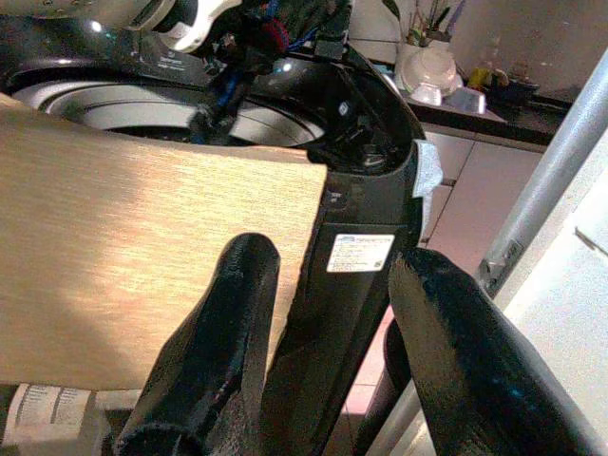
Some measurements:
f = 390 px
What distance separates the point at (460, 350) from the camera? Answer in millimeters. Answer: Around 65 millimeters.
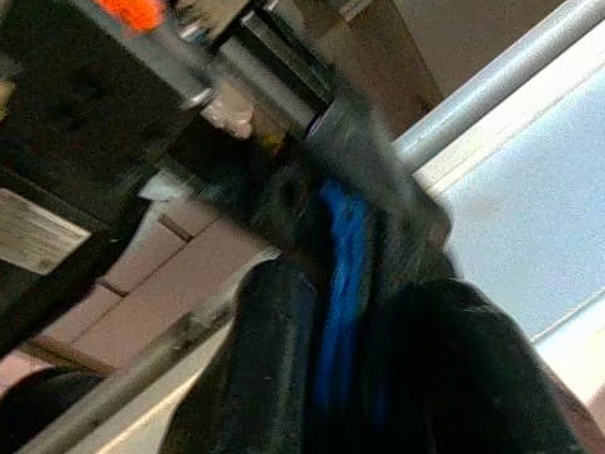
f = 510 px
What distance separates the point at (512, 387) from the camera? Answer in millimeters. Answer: Around 61 millimeters.
